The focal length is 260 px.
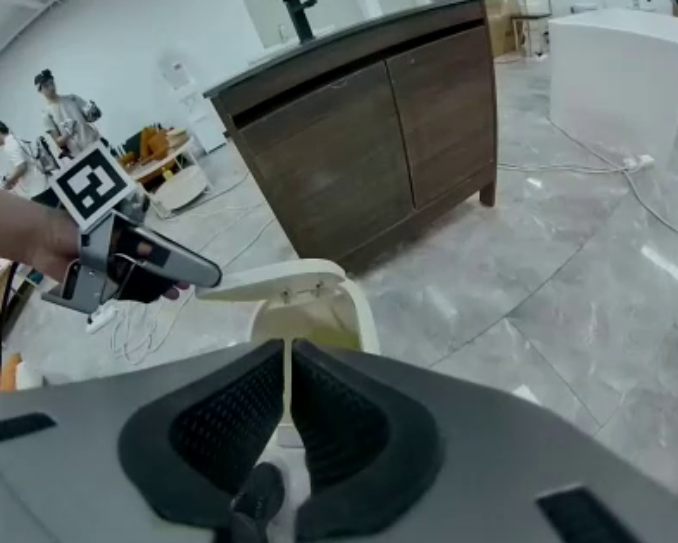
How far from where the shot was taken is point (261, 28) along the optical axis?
85.53 inches

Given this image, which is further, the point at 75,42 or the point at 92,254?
the point at 75,42

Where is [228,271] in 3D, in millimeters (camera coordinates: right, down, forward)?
(-519, 12, 1172)

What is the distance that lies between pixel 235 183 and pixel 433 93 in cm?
161.2

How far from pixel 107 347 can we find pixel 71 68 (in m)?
3.36

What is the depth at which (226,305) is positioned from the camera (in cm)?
103.8

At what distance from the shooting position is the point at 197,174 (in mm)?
1748

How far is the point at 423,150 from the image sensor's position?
26.24 inches

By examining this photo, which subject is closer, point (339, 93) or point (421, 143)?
point (339, 93)

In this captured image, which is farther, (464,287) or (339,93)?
(464,287)

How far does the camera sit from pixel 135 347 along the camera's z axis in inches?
38.81

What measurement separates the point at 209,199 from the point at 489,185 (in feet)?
5.79

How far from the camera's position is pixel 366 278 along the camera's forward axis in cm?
95.6

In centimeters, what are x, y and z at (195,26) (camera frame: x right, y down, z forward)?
(-151.9, -270.8, 182.1)

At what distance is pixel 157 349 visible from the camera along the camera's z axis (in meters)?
0.96

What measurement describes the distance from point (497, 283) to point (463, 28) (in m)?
0.74

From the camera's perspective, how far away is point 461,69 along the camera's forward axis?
0.56 m

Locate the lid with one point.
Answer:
[275,288]
